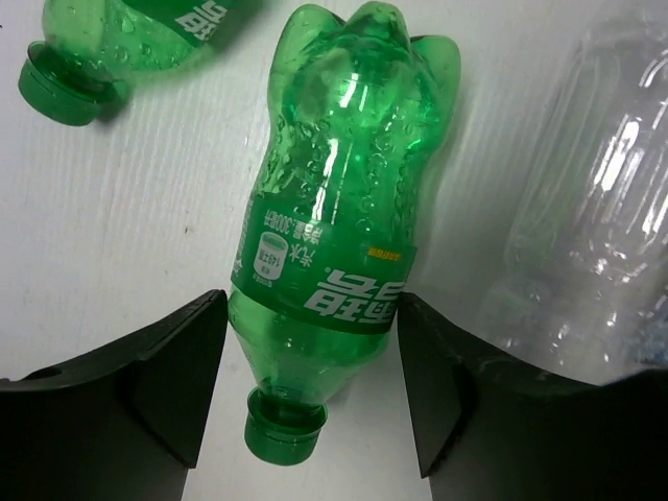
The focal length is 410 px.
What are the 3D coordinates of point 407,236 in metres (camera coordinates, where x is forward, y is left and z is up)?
(0.132, -0.026, 0.006)

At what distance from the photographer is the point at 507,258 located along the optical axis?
169 millimetres

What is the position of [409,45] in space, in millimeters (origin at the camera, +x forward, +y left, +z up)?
(126, -26, 65)

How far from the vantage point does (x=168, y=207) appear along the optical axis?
0.626 ft

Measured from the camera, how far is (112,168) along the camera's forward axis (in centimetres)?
19.2

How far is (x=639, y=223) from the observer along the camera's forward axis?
158mm

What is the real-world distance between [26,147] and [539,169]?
0.234 metres

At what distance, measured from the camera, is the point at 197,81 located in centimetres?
17.7

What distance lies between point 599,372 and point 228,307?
0.156 metres

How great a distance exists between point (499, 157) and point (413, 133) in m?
0.056

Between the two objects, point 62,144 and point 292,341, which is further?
point 62,144

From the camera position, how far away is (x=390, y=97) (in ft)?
0.395

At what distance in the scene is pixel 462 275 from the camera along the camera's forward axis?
0.174 m

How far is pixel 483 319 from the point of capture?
17.6 cm

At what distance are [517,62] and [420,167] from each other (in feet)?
0.216

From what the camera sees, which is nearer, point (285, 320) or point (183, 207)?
point (285, 320)

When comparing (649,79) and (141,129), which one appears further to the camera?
(141,129)

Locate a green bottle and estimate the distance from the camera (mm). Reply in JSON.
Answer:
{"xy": [339, 209], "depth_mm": 122}
